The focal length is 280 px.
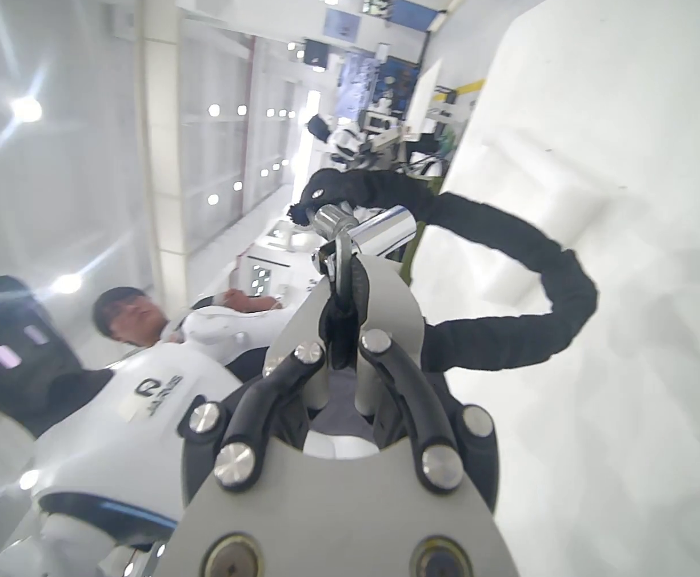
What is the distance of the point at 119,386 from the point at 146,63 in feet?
14.624

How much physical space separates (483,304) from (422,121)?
2.131 metres

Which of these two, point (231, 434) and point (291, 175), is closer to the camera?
point (231, 434)

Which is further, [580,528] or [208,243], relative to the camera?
[208,243]

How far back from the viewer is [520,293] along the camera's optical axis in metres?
0.332

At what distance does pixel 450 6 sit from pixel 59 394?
606.4 cm

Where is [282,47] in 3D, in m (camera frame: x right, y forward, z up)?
(-1.274, 4.838, 4.554)

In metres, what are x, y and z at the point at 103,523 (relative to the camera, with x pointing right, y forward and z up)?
(-0.315, 0.312, -0.302)

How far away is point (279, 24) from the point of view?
3.700 metres

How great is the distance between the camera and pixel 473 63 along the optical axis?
2.754 m

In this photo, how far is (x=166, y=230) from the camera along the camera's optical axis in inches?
158.96

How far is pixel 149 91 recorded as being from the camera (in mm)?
3153

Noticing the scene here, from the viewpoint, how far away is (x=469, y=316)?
1.448 ft

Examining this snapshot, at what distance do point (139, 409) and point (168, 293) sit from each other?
5.030 metres

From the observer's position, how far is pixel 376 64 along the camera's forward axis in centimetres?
430.7

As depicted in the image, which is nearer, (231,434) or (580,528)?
(231,434)

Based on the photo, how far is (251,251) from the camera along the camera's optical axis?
5082 millimetres

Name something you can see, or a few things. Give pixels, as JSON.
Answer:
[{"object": "chrome cylinder", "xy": [387, 221]}, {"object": "black cable", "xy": [566, 288]}]
